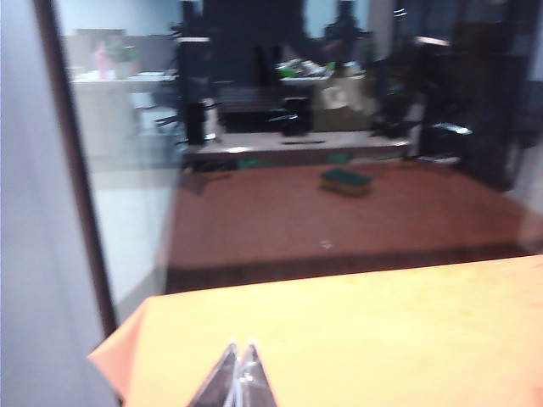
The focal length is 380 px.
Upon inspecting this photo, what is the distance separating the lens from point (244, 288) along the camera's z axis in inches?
19.95

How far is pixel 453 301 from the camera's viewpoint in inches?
19.20

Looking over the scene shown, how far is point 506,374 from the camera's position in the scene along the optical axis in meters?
0.378

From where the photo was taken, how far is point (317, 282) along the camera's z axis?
521 millimetres

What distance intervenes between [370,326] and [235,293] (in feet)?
0.563

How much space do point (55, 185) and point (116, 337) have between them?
181 millimetres

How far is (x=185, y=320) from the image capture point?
449 mm

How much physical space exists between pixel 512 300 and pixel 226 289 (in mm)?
366

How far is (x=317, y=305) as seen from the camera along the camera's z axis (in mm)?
475

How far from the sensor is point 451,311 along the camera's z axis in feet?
1.539

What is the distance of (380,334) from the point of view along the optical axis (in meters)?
0.430

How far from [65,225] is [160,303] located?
5.65 inches

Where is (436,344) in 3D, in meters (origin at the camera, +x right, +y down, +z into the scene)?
(0.170, 0.151, 0.416)

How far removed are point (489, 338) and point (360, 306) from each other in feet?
0.468

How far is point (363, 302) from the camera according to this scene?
484mm

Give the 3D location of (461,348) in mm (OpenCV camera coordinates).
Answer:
(193, 153, 410)

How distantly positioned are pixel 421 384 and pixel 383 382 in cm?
3.5

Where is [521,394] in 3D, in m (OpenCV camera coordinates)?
(0.224, 0.176, 0.355)
